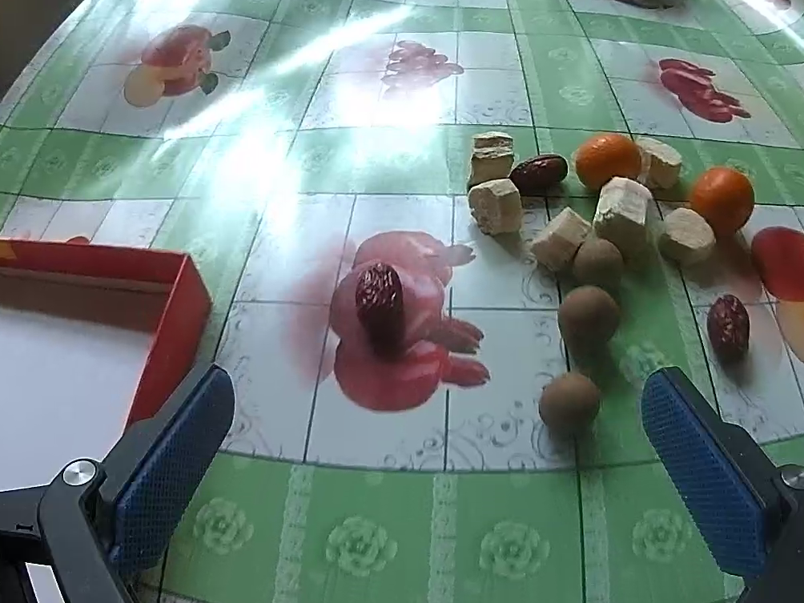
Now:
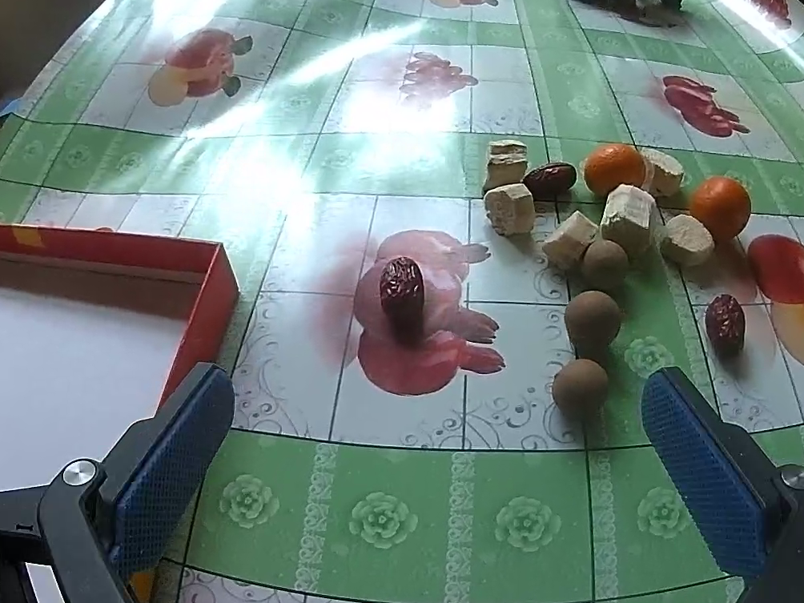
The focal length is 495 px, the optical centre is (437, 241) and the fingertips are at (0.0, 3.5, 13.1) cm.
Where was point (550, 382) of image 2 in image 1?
[539, 396]
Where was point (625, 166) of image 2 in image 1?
[620, 157]
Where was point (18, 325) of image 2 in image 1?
out of view
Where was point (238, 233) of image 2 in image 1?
[211, 239]
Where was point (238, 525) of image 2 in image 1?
[212, 550]
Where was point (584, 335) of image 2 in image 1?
[580, 331]
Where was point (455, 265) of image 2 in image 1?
[437, 269]
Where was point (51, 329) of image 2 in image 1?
[26, 345]
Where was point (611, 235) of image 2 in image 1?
[605, 233]
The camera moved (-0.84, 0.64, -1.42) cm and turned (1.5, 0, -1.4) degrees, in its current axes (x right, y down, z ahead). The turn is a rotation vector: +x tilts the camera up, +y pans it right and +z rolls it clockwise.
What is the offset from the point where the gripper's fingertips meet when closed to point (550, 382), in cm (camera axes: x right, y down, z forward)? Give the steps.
Match in image 1: (539, 396)
Lens distortion: small
Corrected for the turn = (539, 396) rotated by (-1.5, 0, 1.4) degrees = (536, 413)
Disparity in y = 413 − 382 = 31 px
Pixels from centre = 413 − 241 = 172 px
Depth = (focal length × move down − pixels from centre × move ahead) / disparity = (495 × 0.64 − 172 × (-1.42)) / 31 = (316.8 − (-244.24)) / 31 = 561.04 / 31 = 18.1 cm
Right of the camera ≈ 4.4 cm
Down from the camera ≈ 5.4 cm
From the fingertips = (right, down, depth) − fingertips = (4.4, 5.4, 18.1) − (0.0, 3.5, 13.1) = (4.4, 1.9, 5.0) cm
Would closing now pinch that exact spot? no
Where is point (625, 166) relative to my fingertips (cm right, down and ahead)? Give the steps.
Match in image 1: (620, 157)
Lens distortion: small
Corrected for the turn = (620, 157) rotated by (-1.5, 0, 1.4) degrees = (621, 175)
Disparity in y = 175 − 166 = 9 px, too small to triangulate
Depth ≈ 23.6 cm
Right of the camera ≈ 9.6 cm
Down from the camera ≈ -3.8 cm
From the fingertips = (right, down, depth) − fingertips = (9.6, -3.8, 23.6) − (0.0, 3.5, 13.1) = (9.6, -7.3, 10.5) cm
Would closing now pinch that exact spot? no
